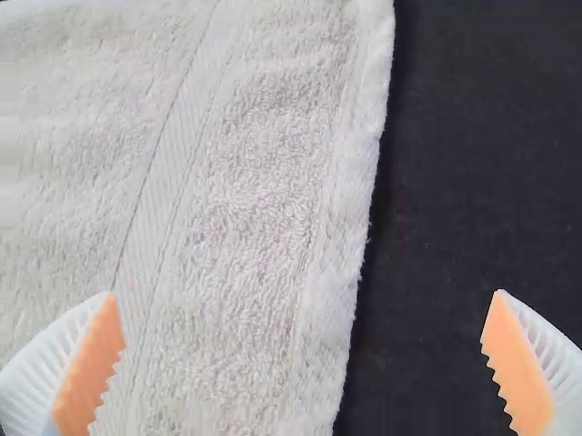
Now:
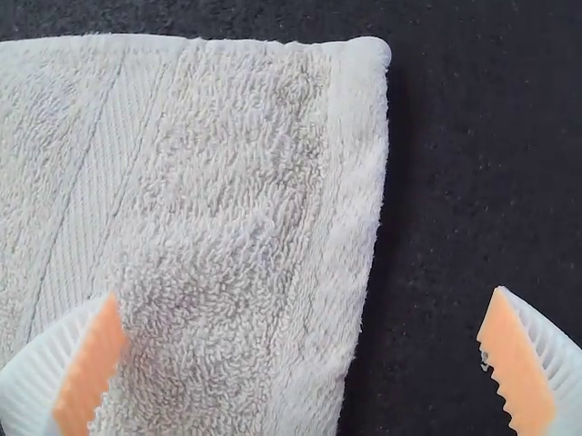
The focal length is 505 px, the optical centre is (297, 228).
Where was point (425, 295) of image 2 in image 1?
[423, 106]
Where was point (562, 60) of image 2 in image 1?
out of view
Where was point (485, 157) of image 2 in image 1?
[455, 40]
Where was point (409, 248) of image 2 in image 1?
[411, 82]
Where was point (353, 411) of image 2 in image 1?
[384, 170]
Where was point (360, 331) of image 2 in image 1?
[385, 123]
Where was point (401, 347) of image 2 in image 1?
[411, 133]
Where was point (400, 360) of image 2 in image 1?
[411, 140]
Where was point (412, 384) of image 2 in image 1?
[420, 154]
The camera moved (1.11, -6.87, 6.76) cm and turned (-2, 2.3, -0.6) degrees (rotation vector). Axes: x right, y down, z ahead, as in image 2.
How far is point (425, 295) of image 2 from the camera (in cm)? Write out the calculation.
Same point in image 1: (423, 106)
Lens distortion: too large to triangulate
Estimated depth ~ 11.5 cm
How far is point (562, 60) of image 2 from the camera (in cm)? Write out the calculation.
Same point in image 1: out of view, so can't triangulate
Estimated depth ~ 13.3 cm
